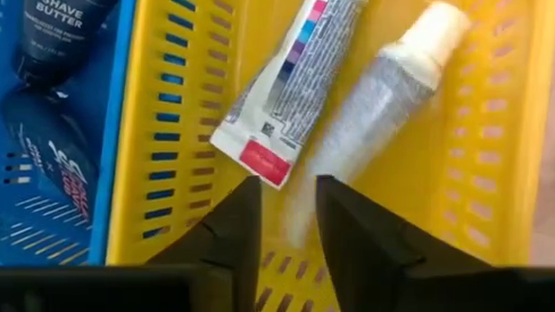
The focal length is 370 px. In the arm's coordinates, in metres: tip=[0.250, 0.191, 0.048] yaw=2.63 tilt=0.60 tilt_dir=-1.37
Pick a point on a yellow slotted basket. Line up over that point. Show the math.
Yellow slotted basket: pixel (523, 149)
Going straight down, the gripper lands at: (312, 184)
Offset right in the image ≈ 0.058 m
Offset up in the image ≈ 0.012 m
Image right, in the arm's axes = (cos(yaw), sin(yaw)) = (cos(2.63), sin(2.63)) = (-0.872, 0.490)
Image up, in the arm's axes = (-sin(yaw), cos(yaw)) = (-0.490, -0.872)
Move = offset right * image right + offset up * image up = 0.058 * (-0.872, 0.490) + 0.012 * (-0.490, -0.872) = (-0.056, 0.018) m
Goal = tip + move = (0.250, 0.191) + (-0.056, 0.018) = (0.194, 0.209) m
Distance to move = sqrt((-0.056)^2 + 0.018^2) = 0.059 m
Lined up already (within 0.02 m)? 0.059 >= 0.02, so no
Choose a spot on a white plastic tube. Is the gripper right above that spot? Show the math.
White plastic tube: pixel (301, 57)
Going straight down, the gripper lands at: (312, 184)
Offset right in the image ≈ -0.002 m
Offset up in the image ≈ 0.046 m
Image right, in the arm's axes = (cos(yaw), sin(yaw)) = (cos(2.63), sin(2.63)) = (-0.872, 0.490)
Image up, in the arm's axes = (-sin(yaw), cos(yaw)) = (-0.490, -0.872)
Move = offset right * image right + offset up * image up = -0.002 * (-0.872, 0.490) + 0.046 * (-0.490, -0.872) = (-0.021, -0.041) m
Goal = tip + move = (0.250, 0.191) + (-0.021, -0.041) = (0.229, 0.150) m
Distance to move = sqrt((-0.021)^2 + (-0.041)^2) = 0.046 m
Lined up (within 0.02 m)? 0.046 >= 0.02, so no
